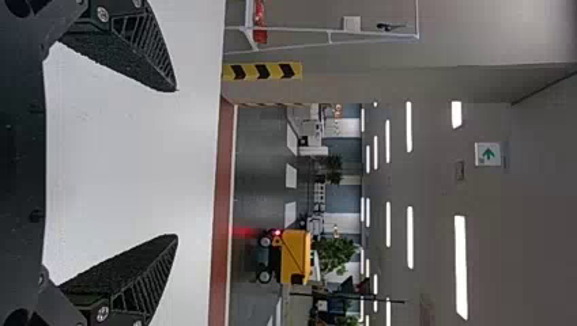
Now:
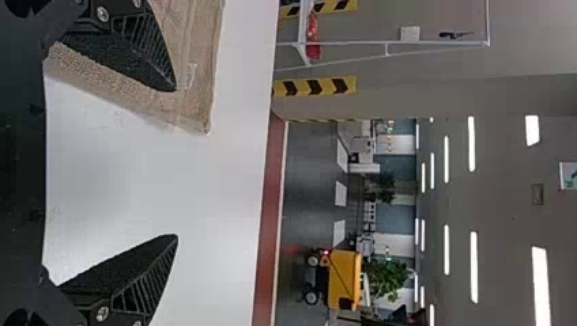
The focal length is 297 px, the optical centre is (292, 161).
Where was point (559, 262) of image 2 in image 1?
[474, 227]
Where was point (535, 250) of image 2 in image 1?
[457, 218]
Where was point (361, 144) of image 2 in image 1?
[310, 128]
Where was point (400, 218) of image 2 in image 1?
[348, 197]
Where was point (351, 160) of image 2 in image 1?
[301, 144]
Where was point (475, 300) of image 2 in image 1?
[411, 267]
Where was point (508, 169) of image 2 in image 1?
[438, 149]
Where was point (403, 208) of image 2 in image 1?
[350, 188]
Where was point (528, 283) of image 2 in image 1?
[452, 247]
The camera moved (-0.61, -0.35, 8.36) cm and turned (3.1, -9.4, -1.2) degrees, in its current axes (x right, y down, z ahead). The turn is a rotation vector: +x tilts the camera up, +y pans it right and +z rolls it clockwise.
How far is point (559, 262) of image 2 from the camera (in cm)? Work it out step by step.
In image 1: (474, 227)
Lens distortion: small
Without the rotation = (474, 227) rotated by (-3.1, 9.4, 1.2) degrees = (551, 259)
Shift in x = 551 − 559 = -8 px, too small to triangulate
Depth ≈ 289.6 cm
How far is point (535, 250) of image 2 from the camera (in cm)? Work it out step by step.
In image 1: (457, 218)
Lens distortion: small
Without the rotation = (457, 218) rotated by (-3.1, 9.4, 1.2) degrees = (529, 247)
Shift in x = 529 − 535 = -6 px, too small to triangulate
Depth ≈ 331.4 cm
